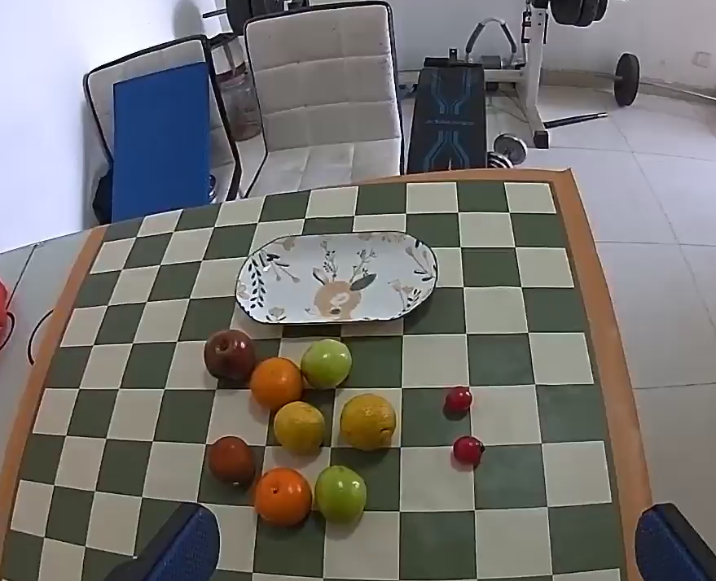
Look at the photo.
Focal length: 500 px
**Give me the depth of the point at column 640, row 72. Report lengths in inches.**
Roughly 89.2 in

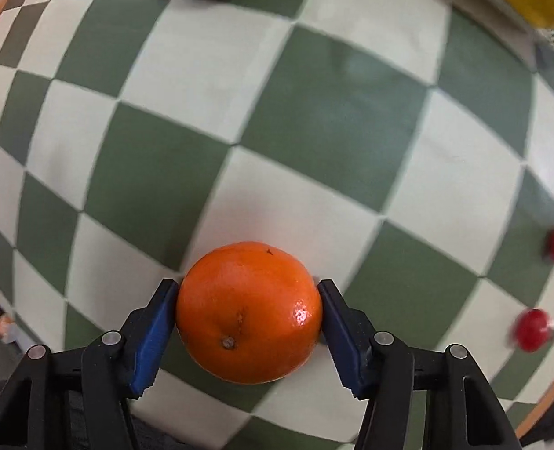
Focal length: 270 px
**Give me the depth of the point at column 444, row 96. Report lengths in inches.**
Roughly 4.5 in

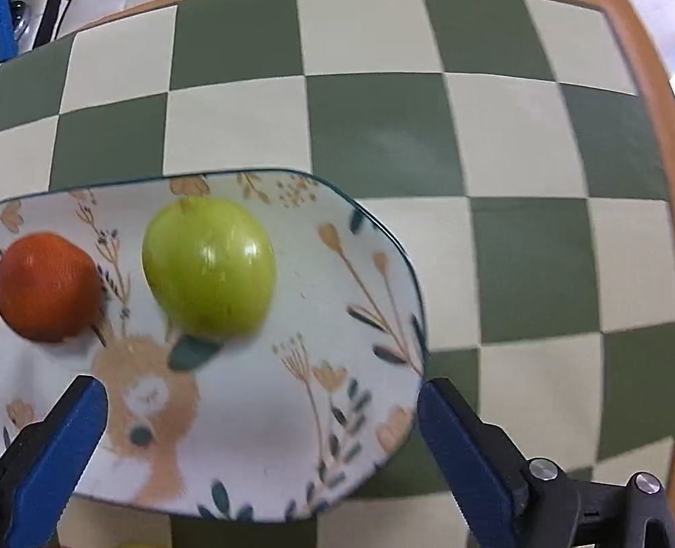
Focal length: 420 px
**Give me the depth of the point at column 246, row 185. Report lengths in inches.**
Roughly 7.2 in

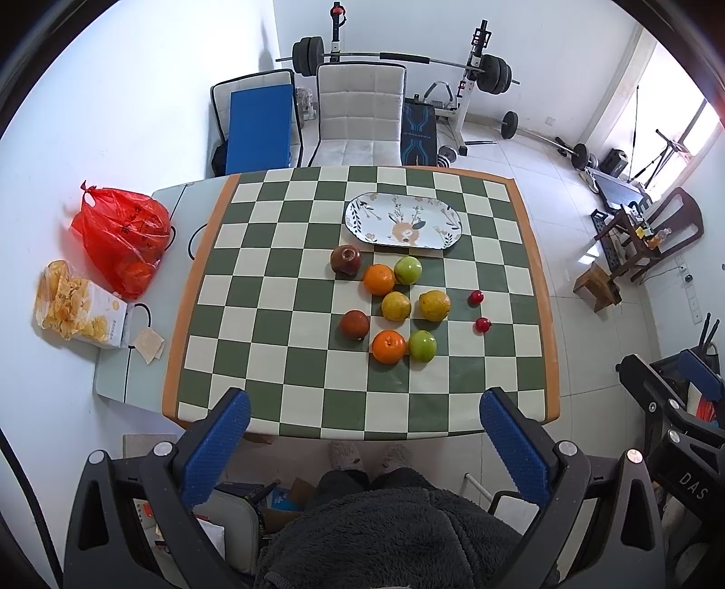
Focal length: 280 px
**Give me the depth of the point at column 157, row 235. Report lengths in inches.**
Roughly 22.2 in

